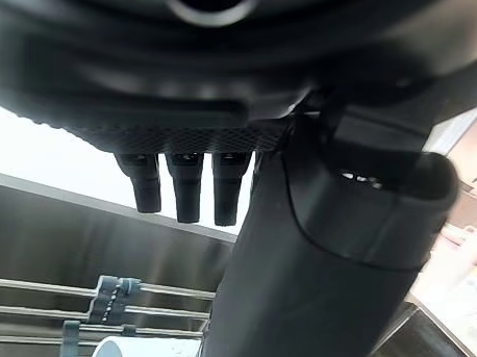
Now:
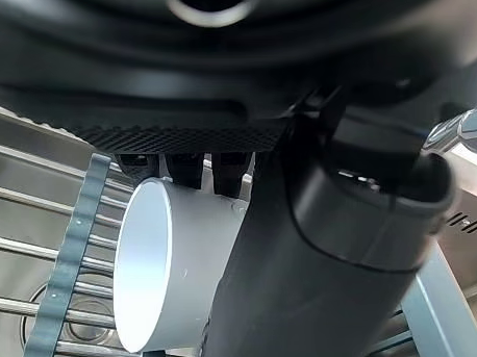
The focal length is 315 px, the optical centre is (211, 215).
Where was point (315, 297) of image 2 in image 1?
on the gripper
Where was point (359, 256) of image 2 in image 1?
on the gripper
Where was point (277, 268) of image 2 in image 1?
on the gripper
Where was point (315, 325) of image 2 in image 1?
on the gripper
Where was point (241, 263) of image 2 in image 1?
on the gripper
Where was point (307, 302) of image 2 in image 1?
on the gripper
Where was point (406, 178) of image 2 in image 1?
on the gripper
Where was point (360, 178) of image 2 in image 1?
on the gripper
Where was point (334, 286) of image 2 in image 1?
on the gripper
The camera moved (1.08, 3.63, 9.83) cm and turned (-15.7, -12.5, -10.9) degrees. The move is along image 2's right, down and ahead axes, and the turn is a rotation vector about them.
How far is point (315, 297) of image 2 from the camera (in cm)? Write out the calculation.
Match in image 1: it moves with the camera, so can't triangulate
Estimated depth: about 6.8 cm
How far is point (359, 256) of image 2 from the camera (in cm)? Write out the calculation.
Match in image 1: it moves with the camera, so can't triangulate
Estimated depth: about 6.0 cm
